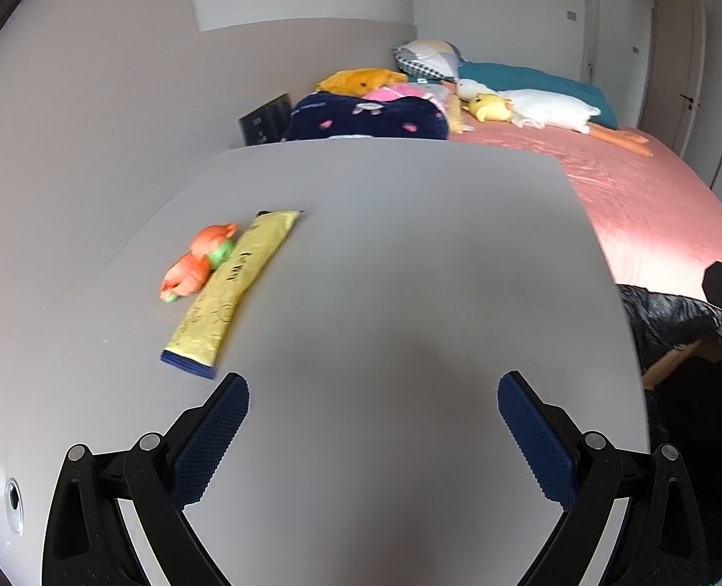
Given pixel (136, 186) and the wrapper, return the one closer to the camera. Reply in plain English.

The wrapper.

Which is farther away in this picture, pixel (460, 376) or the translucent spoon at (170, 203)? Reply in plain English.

No translucent spoon in view, so I can't say.

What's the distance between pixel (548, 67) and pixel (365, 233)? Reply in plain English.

Around 2.959 m, point to point.

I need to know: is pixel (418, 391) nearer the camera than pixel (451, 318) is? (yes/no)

Yes

